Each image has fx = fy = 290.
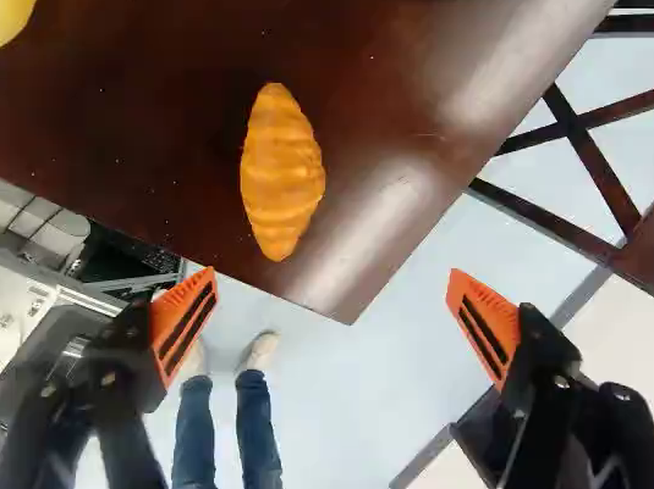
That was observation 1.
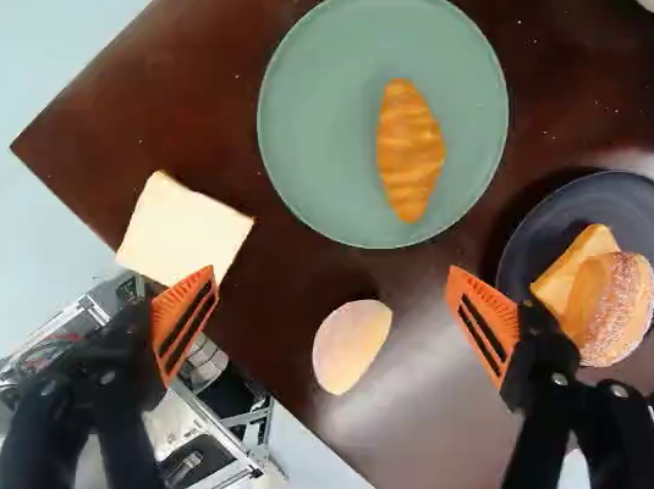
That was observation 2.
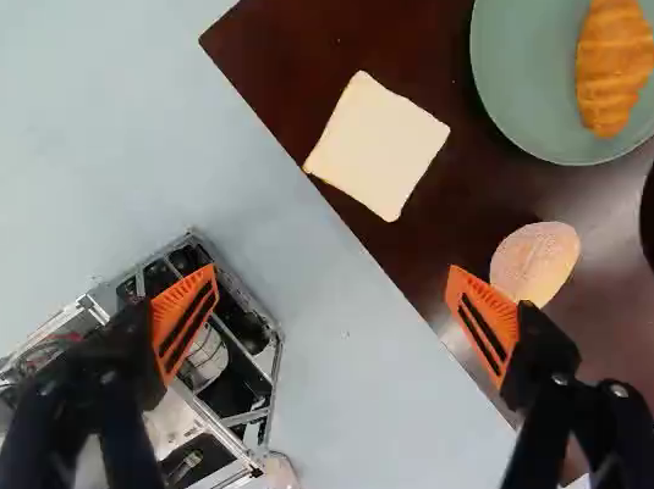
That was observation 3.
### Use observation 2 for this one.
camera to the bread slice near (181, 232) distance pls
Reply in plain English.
Its depth is about 30.2 centimetres.

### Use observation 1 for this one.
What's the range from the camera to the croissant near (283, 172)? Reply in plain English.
That's 21.1 centimetres.

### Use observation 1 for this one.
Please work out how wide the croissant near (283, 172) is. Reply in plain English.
Close to 6.5 centimetres.

